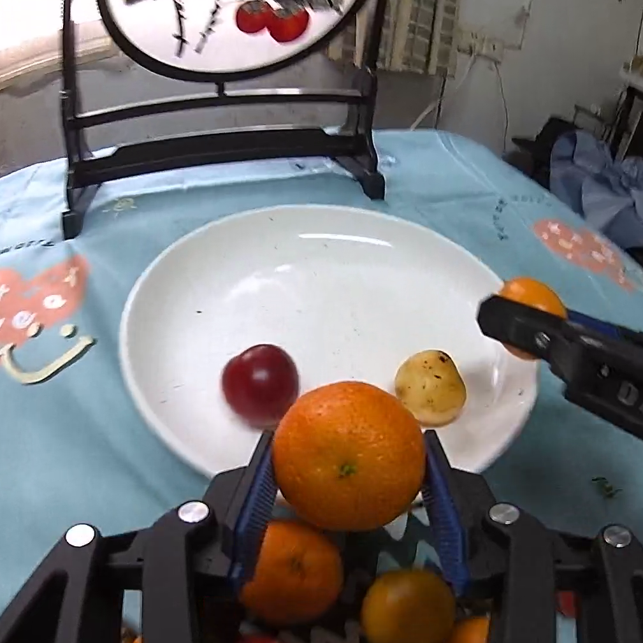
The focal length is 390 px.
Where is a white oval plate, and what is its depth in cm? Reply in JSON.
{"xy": [352, 289], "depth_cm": 29.1}
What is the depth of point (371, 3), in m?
0.328
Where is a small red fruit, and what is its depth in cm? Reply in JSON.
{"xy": [288, 25], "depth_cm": 30.7}
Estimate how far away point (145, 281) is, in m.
0.226
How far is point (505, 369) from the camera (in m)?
0.231
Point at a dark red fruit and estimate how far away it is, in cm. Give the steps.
Position in the image: (260, 378)
Edge pixels: (236, 413), (285, 352)
Size in the image = sqrt((285 - 236)**2 + (413 - 352)**2) = 78 px
Actual size ~ 3.8 cm
Depth = focal length * actual size / size in the image = 390 * 3.8 / 78 = 19.0 cm
